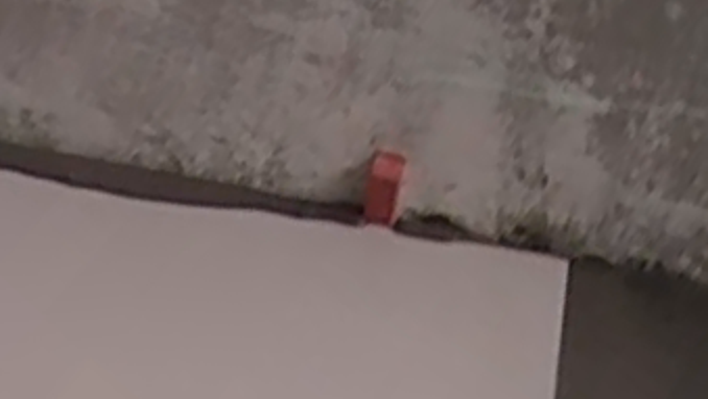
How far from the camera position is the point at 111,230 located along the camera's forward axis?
0.708 metres

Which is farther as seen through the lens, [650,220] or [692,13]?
[650,220]

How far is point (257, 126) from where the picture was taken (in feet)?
2.292

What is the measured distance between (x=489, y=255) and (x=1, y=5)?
1.011ft

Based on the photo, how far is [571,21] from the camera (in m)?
0.616

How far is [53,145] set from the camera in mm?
737

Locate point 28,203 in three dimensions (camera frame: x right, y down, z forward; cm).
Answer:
(-18.7, 0.3, 71.2)

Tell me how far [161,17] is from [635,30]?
253mm

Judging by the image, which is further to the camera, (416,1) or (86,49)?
(86,49)

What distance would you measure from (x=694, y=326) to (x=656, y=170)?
0.304 feet

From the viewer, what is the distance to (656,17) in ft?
1.979

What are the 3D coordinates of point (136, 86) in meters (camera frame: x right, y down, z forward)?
(-0.123, -0.064, 0.703)

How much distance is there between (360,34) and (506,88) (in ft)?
0.272

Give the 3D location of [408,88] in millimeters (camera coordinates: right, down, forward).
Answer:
(30, -60, 663)

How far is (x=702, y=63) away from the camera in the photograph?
61.0cm

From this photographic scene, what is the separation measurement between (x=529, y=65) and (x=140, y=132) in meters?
0.233

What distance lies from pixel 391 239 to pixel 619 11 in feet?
0.637

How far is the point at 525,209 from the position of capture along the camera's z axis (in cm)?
69.2

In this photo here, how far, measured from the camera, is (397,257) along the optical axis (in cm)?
71.6

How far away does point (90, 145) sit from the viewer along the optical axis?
73.3cm
